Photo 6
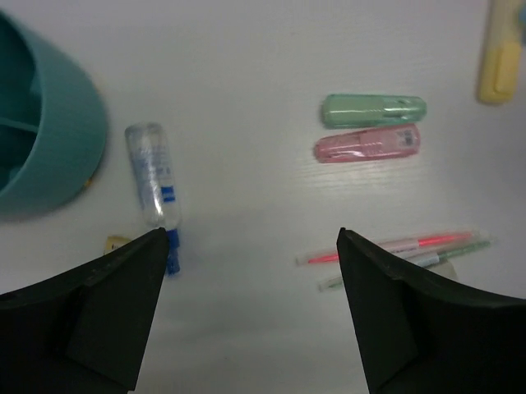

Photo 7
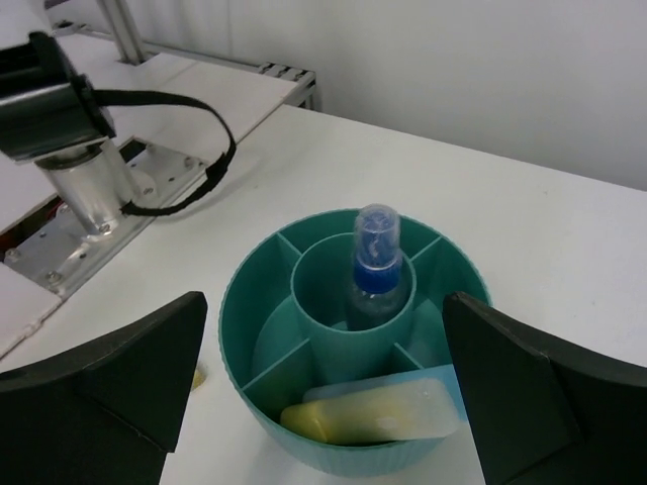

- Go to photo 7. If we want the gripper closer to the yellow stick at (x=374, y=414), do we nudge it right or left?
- Right
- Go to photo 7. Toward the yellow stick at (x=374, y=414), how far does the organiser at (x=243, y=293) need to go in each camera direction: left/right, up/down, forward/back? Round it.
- 7 cm right, 5 cm down, 7 cm back
